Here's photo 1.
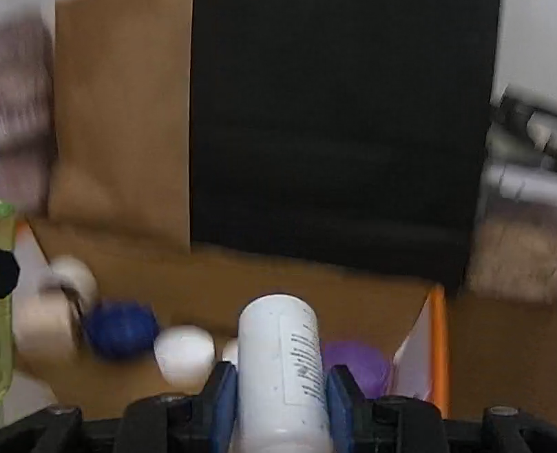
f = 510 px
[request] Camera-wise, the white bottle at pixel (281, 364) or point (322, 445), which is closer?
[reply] point (322, 445)
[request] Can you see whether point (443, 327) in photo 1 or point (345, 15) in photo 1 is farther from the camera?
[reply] point (345, 15) in photo 1
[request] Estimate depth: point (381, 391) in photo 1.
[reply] 31.9cm
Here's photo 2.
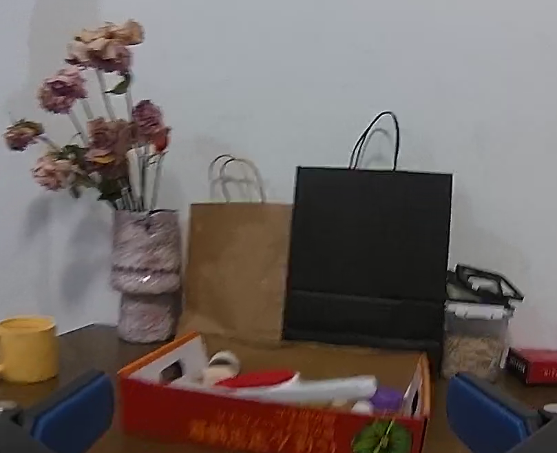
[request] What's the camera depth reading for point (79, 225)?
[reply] 107.6cm
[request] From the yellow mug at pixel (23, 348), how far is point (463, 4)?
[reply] 92.9cm
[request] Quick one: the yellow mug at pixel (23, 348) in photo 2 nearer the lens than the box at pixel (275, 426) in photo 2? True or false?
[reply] false
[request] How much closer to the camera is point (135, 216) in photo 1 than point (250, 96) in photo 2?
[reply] 42.7cm
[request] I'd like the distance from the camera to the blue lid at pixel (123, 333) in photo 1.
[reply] 35.3cm
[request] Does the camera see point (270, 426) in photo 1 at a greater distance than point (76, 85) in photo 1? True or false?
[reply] false
